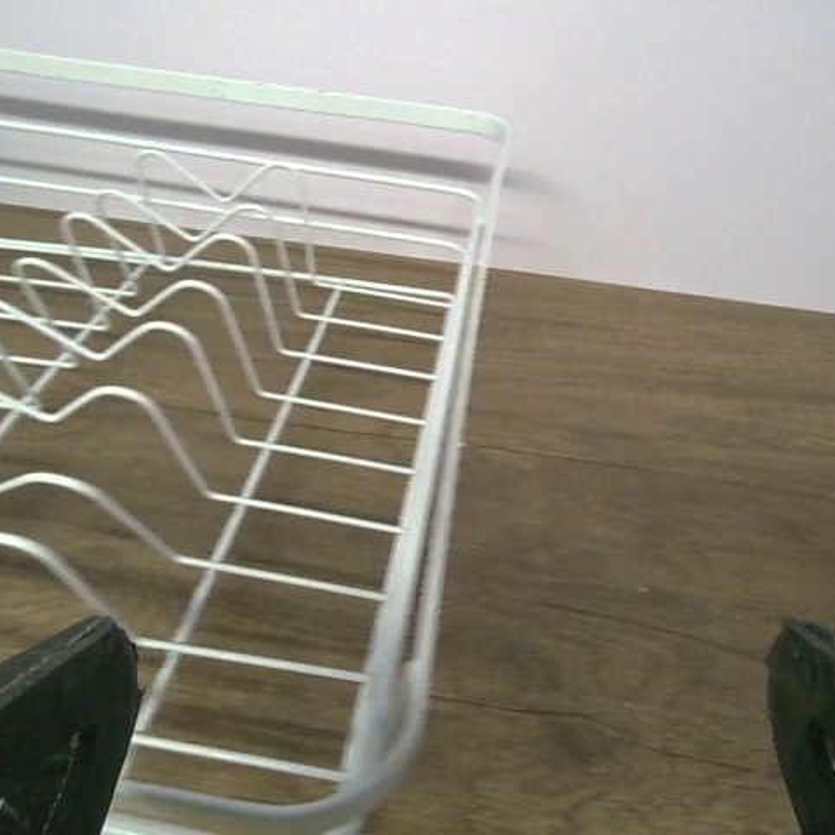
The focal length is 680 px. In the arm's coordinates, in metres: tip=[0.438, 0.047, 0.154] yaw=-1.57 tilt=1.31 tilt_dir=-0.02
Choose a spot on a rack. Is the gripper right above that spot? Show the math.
Rack: at (225, 233)
Going straight down, the gripper lands at: (438, 734)
Error right in the picture ~ -0.134 m
Error up in the picture ~ 0.350 m
Picture right, in the arm's axes = (cos(yaw), sin(yaw)) = (cos(-1.57), sin(-1.57)) = (0.001, -1.000)
Picture up, in the arm's axes = (-sin(yaw), cos(yaw)) = (1.000, 0.001)
Move = error right * picture right + error up * picture up = -0.134 * (0.001, -1.000) + 0.350 * (1.000, 0.001) = (0.350, 0.134) m
New position = tip + move = (0.438, 0.047) + (0.350, 0.134) = (0.788, 0.181) m
Distance to move = sqrt(0.350**2 + 0.134**2) = 0.375 m
Lined up (within 0.02 m)? 0.375 >= 0.02, so no
